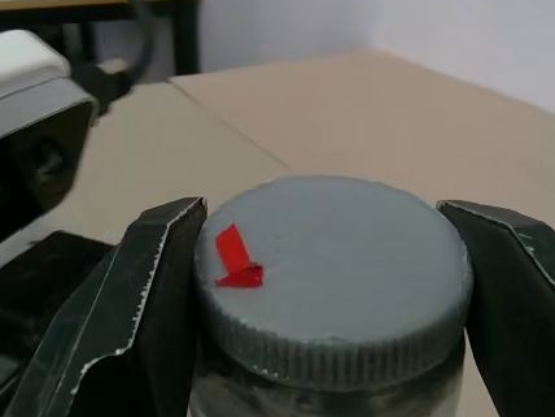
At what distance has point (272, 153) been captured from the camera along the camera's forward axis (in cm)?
55.3

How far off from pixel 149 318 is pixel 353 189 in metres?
0.050

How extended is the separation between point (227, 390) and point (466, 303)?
0.129ft

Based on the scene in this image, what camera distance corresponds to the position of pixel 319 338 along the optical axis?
0.231 ft

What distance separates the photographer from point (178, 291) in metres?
0.078

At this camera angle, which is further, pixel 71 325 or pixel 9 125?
pixel 9 125

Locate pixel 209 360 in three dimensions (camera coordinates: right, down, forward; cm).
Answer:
(-1.1, 2.4, 8.3)

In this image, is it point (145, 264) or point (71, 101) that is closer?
point (145, 264)

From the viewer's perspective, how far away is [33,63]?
12.8 centimetres

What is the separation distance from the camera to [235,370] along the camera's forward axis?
0.259 ft

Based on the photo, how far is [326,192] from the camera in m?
0.099

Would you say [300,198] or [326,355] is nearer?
[326,355]

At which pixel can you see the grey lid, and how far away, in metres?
(332, 274), 0.080 metres

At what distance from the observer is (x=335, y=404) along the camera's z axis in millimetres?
75

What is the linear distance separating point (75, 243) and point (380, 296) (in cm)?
12.4

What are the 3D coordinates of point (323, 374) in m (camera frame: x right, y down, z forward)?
(0.006, 0.023, 0.072)

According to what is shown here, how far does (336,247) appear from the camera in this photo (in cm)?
8.5
